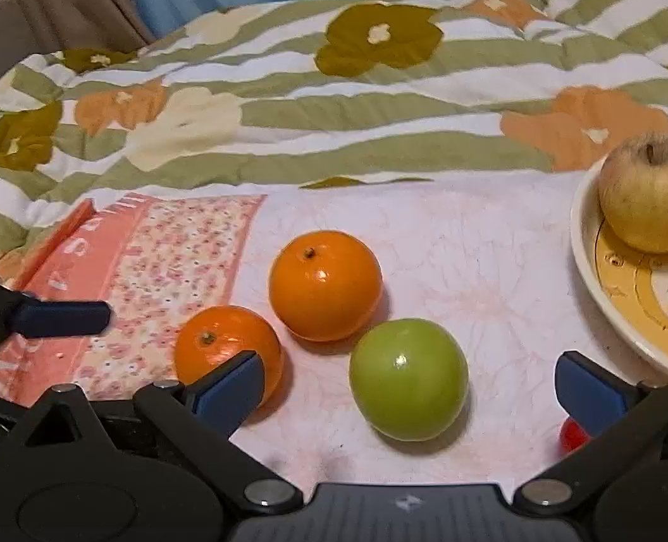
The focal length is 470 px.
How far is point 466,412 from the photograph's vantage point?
0.214 meters

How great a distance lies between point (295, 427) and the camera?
9.04 inches

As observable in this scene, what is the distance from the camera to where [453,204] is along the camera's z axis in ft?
1.002

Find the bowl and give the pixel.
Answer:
(601, 292)

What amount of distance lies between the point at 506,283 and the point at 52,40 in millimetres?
1638

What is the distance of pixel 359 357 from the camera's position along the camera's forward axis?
19.9 centimetres

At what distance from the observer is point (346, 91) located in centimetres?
76.1

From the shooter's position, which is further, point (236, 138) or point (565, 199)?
point (236, 138)

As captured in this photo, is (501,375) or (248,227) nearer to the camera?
(501,375)

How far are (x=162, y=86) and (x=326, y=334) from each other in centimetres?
87.9

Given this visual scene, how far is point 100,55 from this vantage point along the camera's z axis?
1.216 m

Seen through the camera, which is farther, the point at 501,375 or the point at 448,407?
the point at 501,375

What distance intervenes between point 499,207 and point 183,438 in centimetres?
26.6

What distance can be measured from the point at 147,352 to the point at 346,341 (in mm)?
130

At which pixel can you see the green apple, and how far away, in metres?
(408,388), 0.186 metres

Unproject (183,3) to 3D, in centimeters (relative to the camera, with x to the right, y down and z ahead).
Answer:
(-52.4, -85.2, 130.9)

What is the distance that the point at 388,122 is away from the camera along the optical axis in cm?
69.1

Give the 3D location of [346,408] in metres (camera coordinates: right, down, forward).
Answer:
(0.005, 0.069, 0.231)

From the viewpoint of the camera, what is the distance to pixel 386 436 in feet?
0.710
